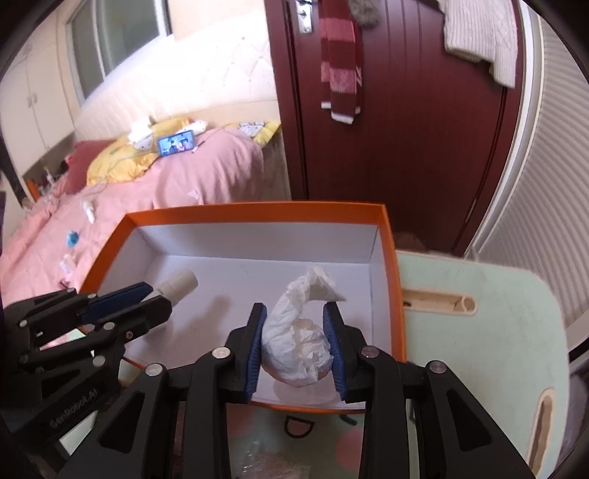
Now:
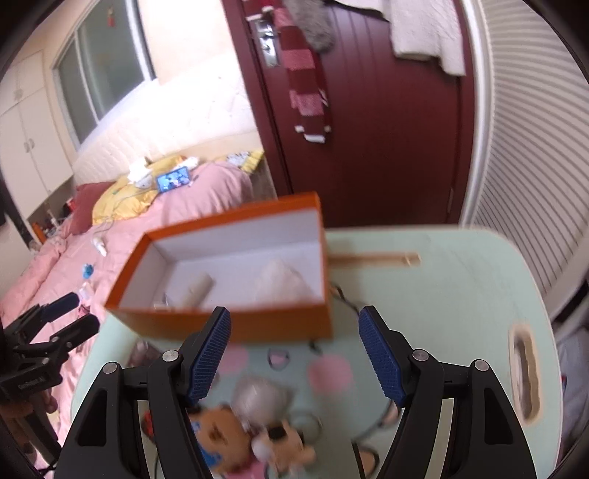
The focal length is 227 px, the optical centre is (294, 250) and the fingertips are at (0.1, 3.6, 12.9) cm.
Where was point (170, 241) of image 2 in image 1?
[160, 229]
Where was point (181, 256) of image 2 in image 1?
[174, 248]
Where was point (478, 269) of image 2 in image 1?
[525, 323]
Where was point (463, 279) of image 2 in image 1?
[512, 335]
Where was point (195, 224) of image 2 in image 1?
[196, 212]
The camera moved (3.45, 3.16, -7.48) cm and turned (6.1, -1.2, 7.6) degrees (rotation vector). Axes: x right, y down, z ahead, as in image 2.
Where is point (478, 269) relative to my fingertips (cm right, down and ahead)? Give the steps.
In image 1: (525, 323)
Lens distortion: too large to triangulate
Estimated depth ≈ 18.2 cm
Right of the camera ≈ 19.6 cm
Down from the camera ≈ 2.0 cm
Offset = (right, down, depth) − fingertips = (19.6, 2.0, 18.2) − (0.1, 3.6, 12.9) = (19.5, -1.6, 5.3) cm
Between the fingers? no
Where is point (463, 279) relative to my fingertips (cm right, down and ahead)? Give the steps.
In image 1: (512, 335)
Lens distortion: too large to triangulate
Estimated depth ≈ 18.1 cm
Right of the camera ≈ 17.0 cm
Down from the camera ≈ 2.9 cm
Offset = (right, down, depth) − fingertips = (17.0, 2.9, 18.1) − (0.1, 3.6, 12.9) = (16.9, -0.7, 5.2) cm
Between the fingers? no
